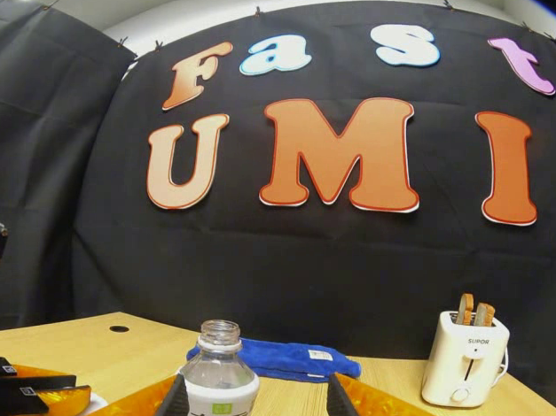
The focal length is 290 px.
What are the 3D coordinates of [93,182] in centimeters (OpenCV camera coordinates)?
(-64.5, -13.1, 85.8)

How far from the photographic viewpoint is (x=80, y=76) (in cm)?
88.4

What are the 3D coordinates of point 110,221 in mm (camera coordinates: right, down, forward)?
(-523, 30, 783)

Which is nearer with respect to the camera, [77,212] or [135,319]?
[135,319]

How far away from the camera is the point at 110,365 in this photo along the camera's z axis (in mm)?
355

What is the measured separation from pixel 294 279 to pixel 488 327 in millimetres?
399

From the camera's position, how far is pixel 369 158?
573 millimetres

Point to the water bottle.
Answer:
(219, 412)

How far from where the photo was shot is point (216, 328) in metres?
0.16

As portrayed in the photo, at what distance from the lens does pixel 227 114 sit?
73.9 centimetres

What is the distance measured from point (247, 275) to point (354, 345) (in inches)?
11.65

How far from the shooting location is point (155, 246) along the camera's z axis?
0.71 meters

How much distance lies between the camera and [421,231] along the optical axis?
51.2 cm

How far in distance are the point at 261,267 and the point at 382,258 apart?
0.863ft

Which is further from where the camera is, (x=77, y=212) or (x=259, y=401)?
(x=77, y=212)

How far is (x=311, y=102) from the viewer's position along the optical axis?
65.9 cm

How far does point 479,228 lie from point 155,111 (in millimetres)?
993

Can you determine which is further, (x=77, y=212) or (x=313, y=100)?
(x=77, y=212)
